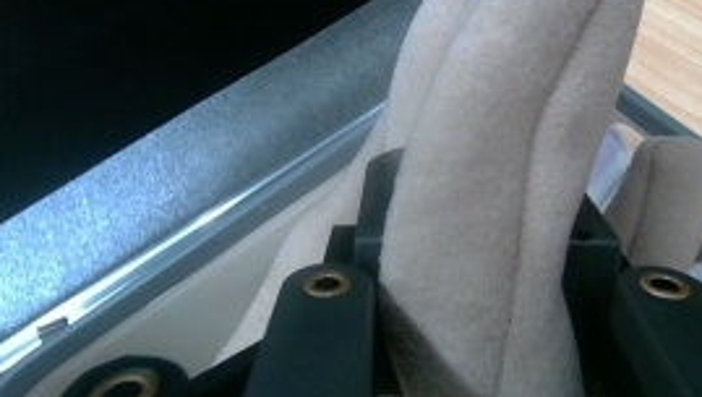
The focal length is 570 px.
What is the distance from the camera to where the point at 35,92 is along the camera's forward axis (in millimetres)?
1068

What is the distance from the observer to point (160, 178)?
128.9 cm

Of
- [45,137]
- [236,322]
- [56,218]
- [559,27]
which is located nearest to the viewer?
[559,27]

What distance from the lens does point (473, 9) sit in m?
0.071

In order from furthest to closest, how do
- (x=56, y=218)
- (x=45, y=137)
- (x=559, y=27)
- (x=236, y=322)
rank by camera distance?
(x=56, y=218) → (x=45, y=137) → (x=236, y=322) → (x=559, y=27)

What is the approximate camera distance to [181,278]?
0.225 metres

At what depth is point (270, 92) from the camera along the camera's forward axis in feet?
4.313

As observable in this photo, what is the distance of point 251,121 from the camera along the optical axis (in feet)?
4.226

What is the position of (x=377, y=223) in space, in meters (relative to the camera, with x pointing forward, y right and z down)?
(0.086, 0.004, 0.004)

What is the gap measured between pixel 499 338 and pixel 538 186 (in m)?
0.022

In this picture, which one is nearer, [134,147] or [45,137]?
[45,137]

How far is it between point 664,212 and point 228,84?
122.6cm

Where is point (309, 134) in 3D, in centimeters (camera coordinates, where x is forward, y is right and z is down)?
(121.5, -8.5, -13.7)

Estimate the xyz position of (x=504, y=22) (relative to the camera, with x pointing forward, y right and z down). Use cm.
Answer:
(6.8, 1.9, -2.2)

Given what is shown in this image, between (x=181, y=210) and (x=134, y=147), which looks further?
(x=134, y=147)

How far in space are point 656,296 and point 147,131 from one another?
127.8 cm

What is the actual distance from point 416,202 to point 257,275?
0.171 m

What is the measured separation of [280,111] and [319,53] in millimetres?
175

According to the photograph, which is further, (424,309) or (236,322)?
(236,322)

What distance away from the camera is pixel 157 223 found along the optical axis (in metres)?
1.225

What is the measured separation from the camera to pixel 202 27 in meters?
1.116

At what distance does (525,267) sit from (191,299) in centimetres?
18.0

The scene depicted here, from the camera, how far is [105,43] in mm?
1052
